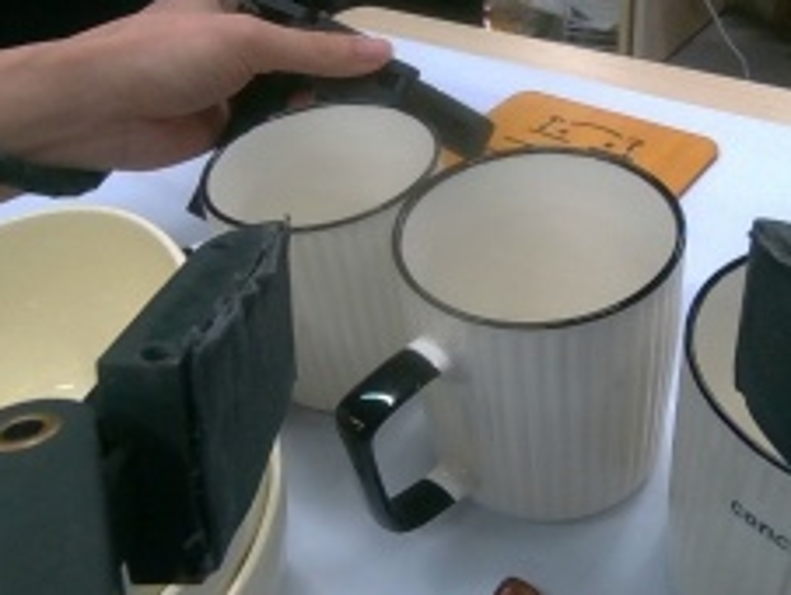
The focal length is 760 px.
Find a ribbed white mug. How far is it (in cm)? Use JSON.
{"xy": [537, 243], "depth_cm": 27.4}
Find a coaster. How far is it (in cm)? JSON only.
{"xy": [537, 120], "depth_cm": 46.7}
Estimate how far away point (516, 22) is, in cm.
215.2
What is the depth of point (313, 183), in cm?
31.7
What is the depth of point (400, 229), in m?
0.232
